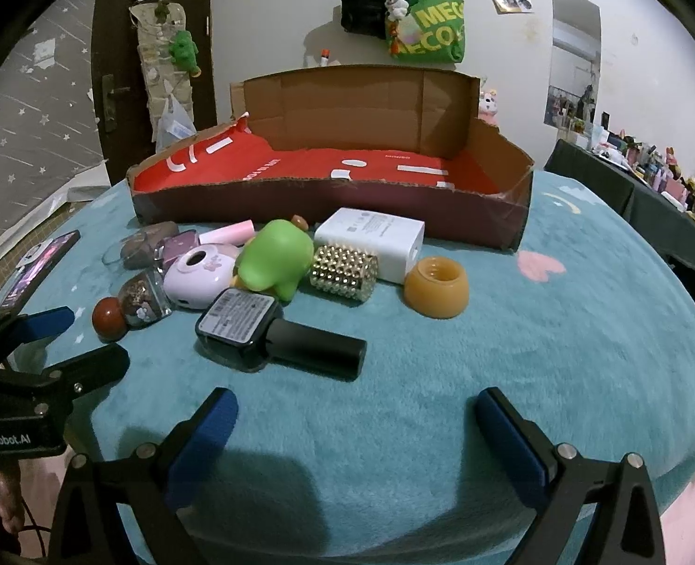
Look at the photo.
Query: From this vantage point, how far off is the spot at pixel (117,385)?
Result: About 107 mm.
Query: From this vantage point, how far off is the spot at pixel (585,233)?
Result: About 234 mm.
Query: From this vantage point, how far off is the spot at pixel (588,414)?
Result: About 88 mm.
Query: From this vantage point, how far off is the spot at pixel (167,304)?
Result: About 145 mm.
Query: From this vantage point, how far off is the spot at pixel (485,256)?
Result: About 188 mm.
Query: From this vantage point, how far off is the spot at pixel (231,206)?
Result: About 217 mm.
